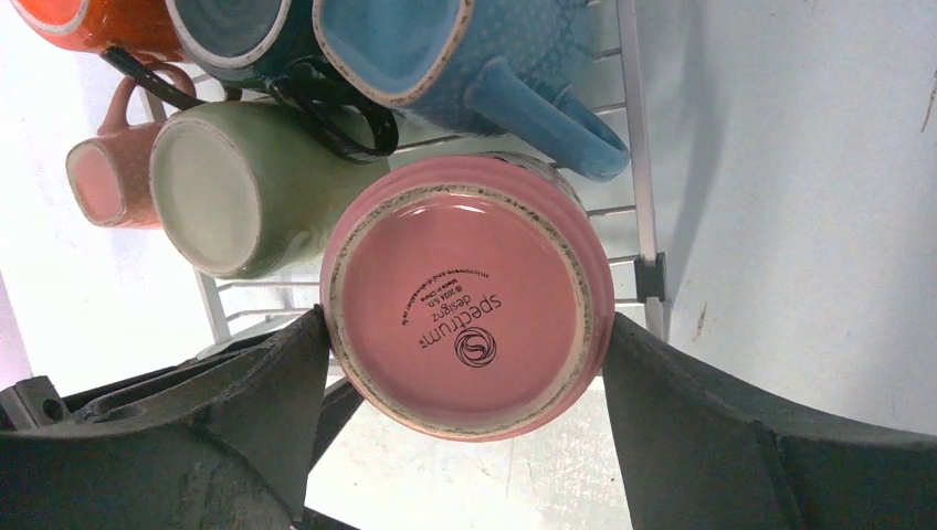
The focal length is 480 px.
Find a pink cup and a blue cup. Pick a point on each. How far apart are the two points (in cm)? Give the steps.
Pink cup: pixel (469, 299), depth: about 12.9 cm
Blue cup: pixel (442, 56), depth: about 13.5 cm
Offset across the image: about 6.9 cm
Depth offset = 13.5 - 12.9 = 0.6 cm
Total distance = sqrt(offset across the image^2 + depth offset^2) = sqrt(6.9^2 + 0.6^2) = 6.9 cm
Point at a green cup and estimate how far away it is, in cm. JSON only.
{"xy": [221, 193], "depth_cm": 20.7}
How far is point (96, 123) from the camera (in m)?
0.433
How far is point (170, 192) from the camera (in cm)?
22.0
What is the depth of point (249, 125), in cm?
20.3
